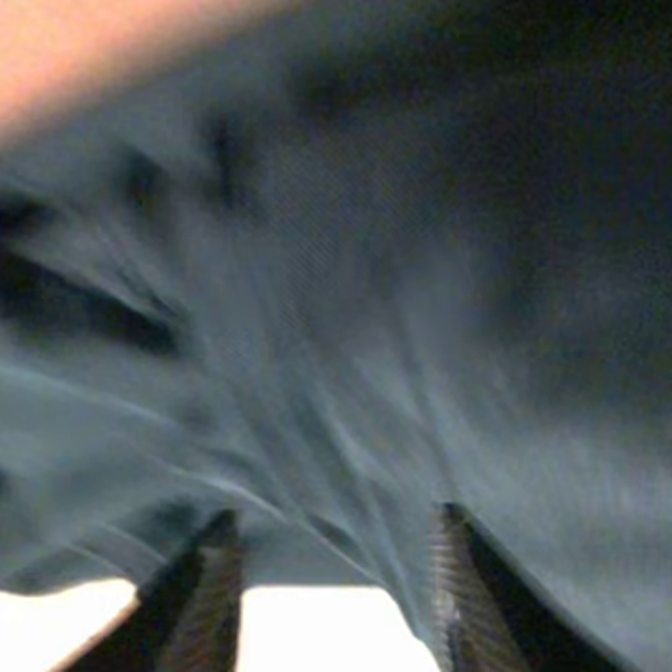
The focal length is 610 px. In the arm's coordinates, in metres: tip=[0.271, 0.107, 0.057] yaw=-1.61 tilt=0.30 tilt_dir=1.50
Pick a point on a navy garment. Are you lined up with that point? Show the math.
Navy garment: at (424, 264)
Spot straight below the gripper: (420, 356)
Gap right in the image ≈ 0.000 m
Gap up in the image ≈ 0.026 m
Image right, in the arm's axes = (cos(yaw), sin(yaw)) = (cos(-1.61), sin(-1.61)) = (-0.039, -0.999)
Image up, in the arm's axes = (-sin(yaw), cos(yaw)) = (0.999, -0.039)
Move = gap right × image right + gap up × image up = 0.000 × (-0.039, -0.999) + 0.026 × (0.999, -0.039) = (0.026, -0.001) m
Target = tip + move = (0.271, 0.107) + (0.026, -0.001) = (0.297, 0.106) m
Distance to move = √(0.026² + (-0.001)²) = 0.026 m
Lined up (within 0.02 m)? 0.026 ≥ 0.02, so no
